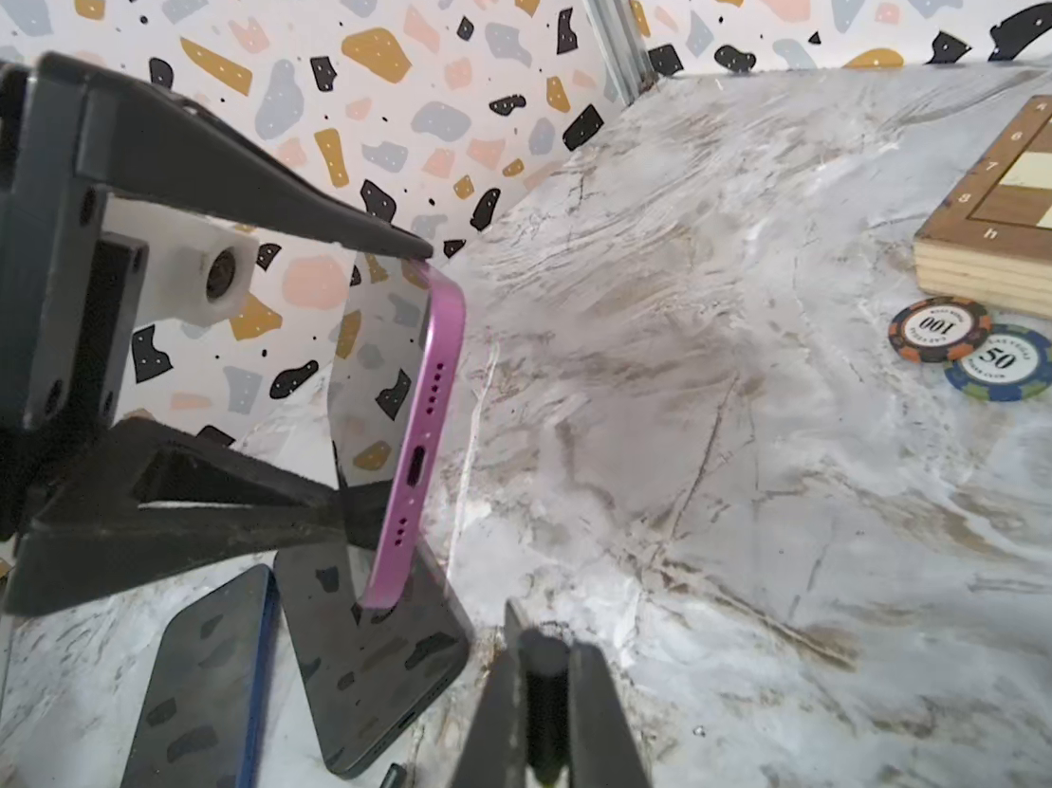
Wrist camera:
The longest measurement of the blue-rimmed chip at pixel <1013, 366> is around 3.9cm.
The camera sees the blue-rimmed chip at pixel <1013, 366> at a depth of 25.9cm.
